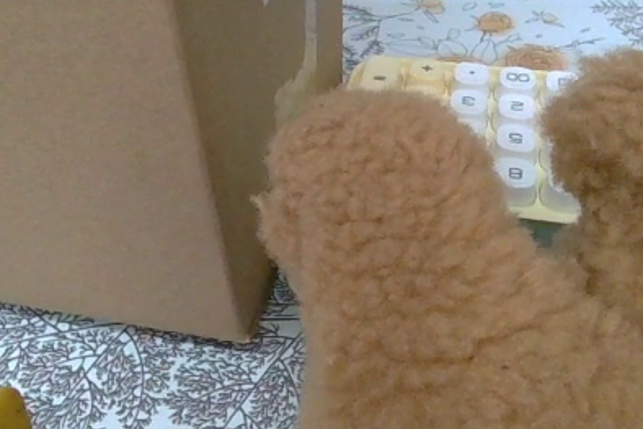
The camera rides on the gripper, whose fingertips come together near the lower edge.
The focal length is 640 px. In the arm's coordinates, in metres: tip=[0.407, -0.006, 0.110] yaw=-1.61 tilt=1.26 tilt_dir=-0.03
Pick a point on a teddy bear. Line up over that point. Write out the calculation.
Teddy bear: at (532, 323)
Where the gripper would land: (349, 416)
Gap right in the image: about 0.026 m
Gap up in the image: about 0.005 m
Image right, in the arm's axes = (cos(yaw), sin(yaw)) = (cos(-1.61), sin(-1.61)) = (-0.039, -0.999)
Image up, in the arm's axes = (-sin(yaw), cos(yaw)) = (0.999, -0.039)
Move = gap right * image right + gap up * image up = 0.026 * (-0.039, -0.999) + 0.005 * (0.999, -0.039) = (0.004, -0.026) m
New position = tip + move = (0.407, -0.006) + (0.004, -0.026) = (0.411, -0.032) m
Distance to move = sqrt(0.004^2 + (-0.026)^2) = 0.026 m
Already lined up (within 0.02 m)? 0.026 >= 0.02, so no
